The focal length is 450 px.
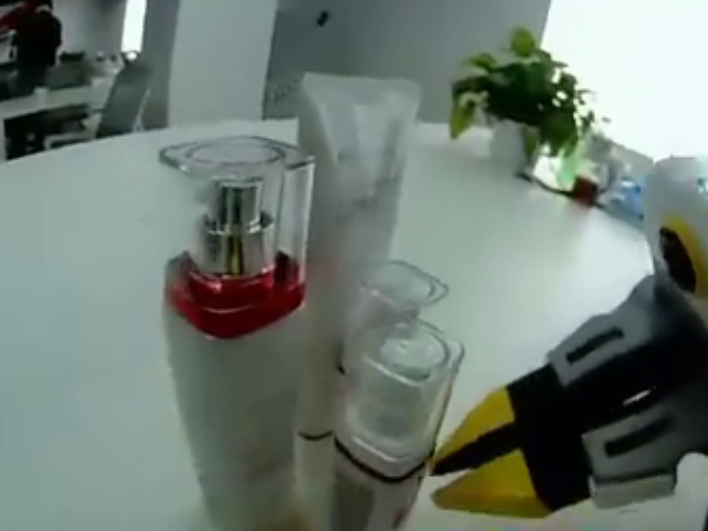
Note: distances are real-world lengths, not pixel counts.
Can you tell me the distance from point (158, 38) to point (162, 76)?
0.965 feet

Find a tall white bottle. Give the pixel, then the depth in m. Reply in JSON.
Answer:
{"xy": [227, 364], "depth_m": 0.127}

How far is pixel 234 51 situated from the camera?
2.61m

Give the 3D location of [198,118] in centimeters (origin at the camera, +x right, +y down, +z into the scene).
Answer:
(-100.5, -97.7, 266.4)

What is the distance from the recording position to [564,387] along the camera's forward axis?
0.16m

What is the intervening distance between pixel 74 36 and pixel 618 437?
5.21 meters

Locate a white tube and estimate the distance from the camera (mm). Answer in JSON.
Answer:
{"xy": [354, 156], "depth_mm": 144}

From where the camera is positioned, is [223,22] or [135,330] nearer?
[135,330]

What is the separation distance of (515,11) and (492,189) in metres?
2.07

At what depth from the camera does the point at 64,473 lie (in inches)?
7.10

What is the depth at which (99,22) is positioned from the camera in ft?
11.91

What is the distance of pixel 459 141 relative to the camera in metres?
1.34

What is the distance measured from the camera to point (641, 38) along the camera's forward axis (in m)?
1.79

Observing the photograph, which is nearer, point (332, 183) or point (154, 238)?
point (332, 183)

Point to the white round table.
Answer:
(7, 301)

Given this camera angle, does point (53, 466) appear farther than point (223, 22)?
No

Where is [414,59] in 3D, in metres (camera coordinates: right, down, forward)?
(0.369, -1.381, 2.721)

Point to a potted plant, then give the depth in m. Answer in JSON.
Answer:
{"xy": [522, 91], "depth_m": 0.984}

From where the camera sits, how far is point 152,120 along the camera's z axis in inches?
104.97

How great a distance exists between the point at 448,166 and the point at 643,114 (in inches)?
67.48

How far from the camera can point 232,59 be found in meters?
2.63
